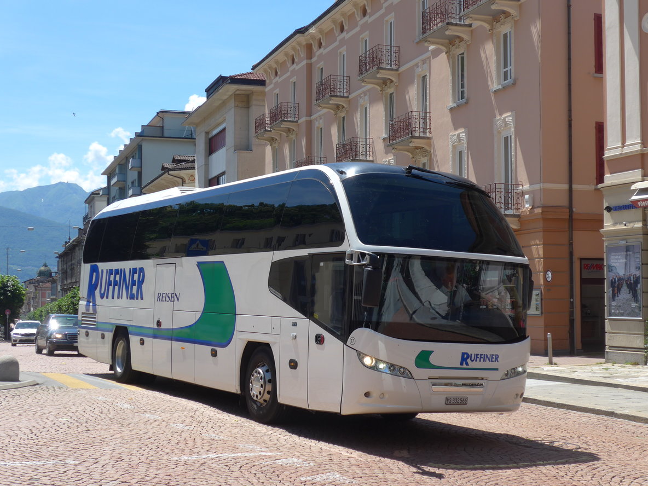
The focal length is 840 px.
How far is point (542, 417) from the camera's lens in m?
12.9

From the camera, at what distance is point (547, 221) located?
1018 inches

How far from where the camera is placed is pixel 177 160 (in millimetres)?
72803

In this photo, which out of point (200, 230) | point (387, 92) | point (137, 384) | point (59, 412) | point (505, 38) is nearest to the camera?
point (59, 412)

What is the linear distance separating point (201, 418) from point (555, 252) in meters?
17.5

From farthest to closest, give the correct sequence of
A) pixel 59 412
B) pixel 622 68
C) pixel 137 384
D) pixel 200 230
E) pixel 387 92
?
pixel 387 92 > pixel 622 68 > pixel 137 384 > pixel 200 230 > pixel 59 412

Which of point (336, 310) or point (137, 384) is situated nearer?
point (336, 310)

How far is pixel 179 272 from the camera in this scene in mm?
14133

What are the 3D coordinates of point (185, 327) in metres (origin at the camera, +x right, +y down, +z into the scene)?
(-2.29, 1.39, 13.85)

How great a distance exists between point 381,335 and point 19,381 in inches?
331

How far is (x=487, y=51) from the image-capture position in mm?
28288

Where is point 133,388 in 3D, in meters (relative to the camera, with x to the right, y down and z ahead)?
(-3.47, 2.65, 15.26)

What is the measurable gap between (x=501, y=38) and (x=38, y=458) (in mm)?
23374

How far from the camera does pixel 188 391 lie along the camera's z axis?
50.8 ft

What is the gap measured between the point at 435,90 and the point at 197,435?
78.7 ft

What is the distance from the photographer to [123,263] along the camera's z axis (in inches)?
658

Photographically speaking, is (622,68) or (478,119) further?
(478,119)

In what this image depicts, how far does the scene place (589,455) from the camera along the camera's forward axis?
366 inches

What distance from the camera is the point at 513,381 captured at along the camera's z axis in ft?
32.6

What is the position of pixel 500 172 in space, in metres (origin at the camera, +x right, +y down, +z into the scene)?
(5.79, -2.33, 27.56)

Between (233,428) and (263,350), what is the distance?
139 cm

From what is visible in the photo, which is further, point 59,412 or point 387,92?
point 387,92

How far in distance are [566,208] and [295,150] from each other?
21.6 meters
